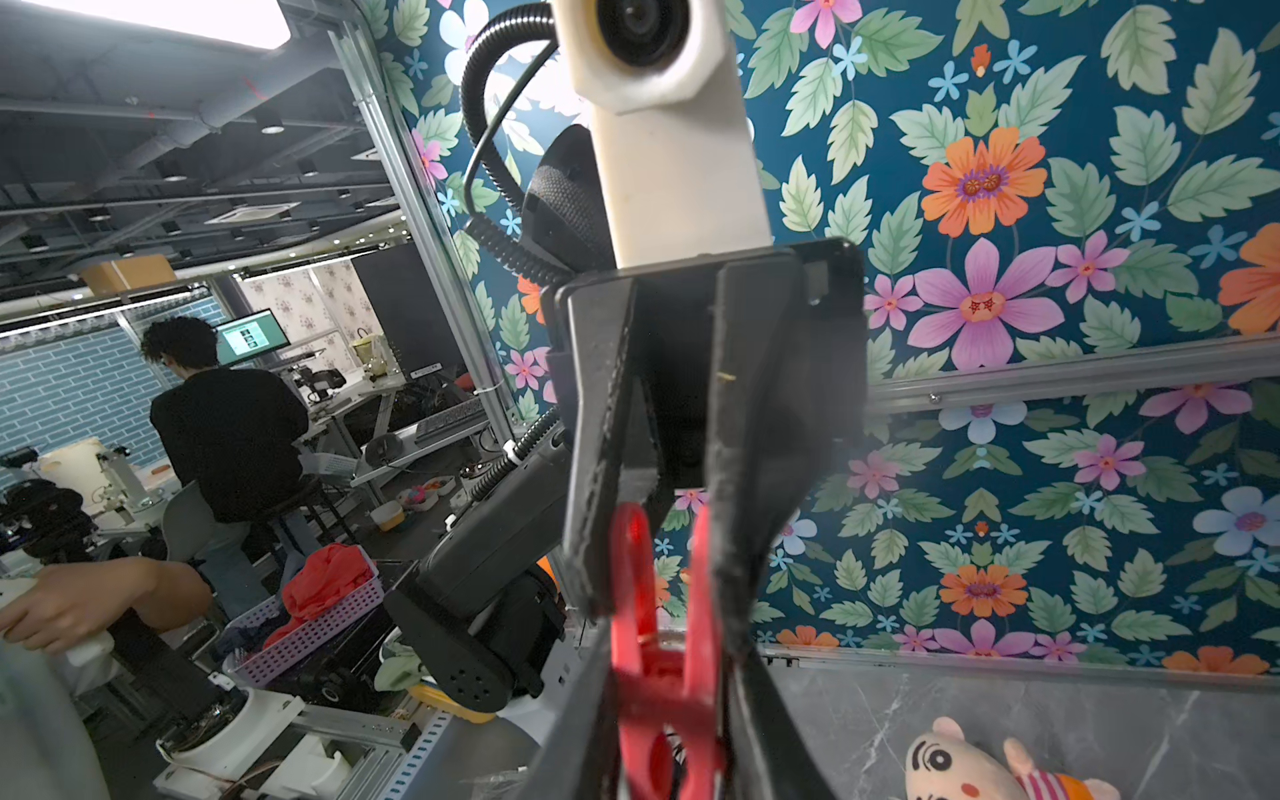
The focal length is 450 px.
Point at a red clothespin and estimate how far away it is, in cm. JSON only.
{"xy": [669, 687], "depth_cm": 7.1}
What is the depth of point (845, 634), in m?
0.72
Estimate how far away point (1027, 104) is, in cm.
39.7
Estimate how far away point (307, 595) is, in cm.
124.3
